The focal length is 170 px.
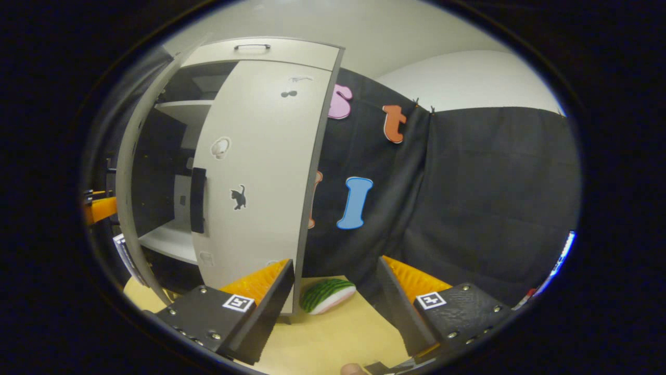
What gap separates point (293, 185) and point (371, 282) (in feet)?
3.40

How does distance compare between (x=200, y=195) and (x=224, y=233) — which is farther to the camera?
(x=224, y=233)

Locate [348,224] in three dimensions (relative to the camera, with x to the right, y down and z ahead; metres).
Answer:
(0.079, 0.199, 0.850)

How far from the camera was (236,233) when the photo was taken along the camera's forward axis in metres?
0.30

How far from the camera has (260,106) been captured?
0.28 metres

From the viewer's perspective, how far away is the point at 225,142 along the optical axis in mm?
266

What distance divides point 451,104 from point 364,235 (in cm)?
137.6

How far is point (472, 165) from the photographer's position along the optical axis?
697 mm

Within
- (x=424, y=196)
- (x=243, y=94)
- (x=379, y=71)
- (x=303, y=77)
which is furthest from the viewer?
(x=379, y=71)

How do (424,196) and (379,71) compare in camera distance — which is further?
(379,71)

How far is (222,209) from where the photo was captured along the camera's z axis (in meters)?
0.28

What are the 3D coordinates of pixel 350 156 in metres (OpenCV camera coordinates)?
(0.086, -0.190, 0.787)

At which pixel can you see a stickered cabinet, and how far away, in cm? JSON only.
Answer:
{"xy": [260, 172], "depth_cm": 30.5}

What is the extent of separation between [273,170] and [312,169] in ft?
0.27

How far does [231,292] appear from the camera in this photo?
0.08m

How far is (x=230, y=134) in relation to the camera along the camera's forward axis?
0.878 ft

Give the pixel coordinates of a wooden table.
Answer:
[333, 333]

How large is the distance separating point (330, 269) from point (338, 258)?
9.2cm

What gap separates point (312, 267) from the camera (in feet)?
2.69
